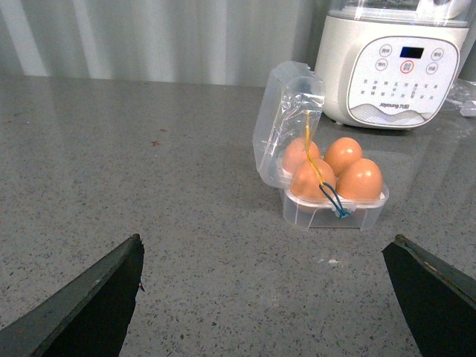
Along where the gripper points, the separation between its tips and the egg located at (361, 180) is 6.0 in.
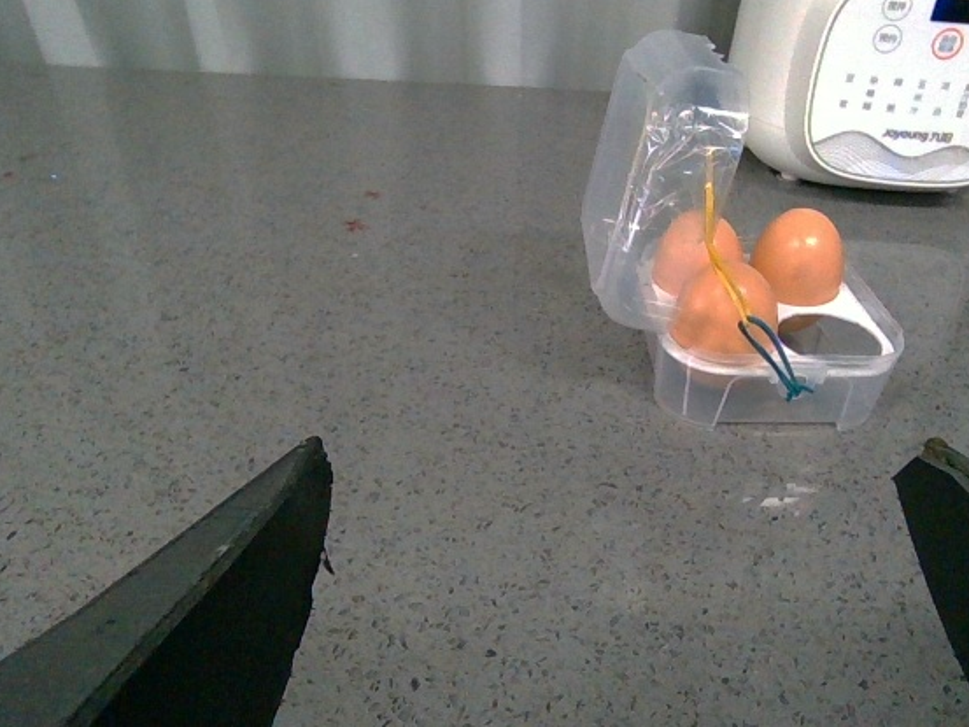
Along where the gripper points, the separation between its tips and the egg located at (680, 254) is 6.5 in.
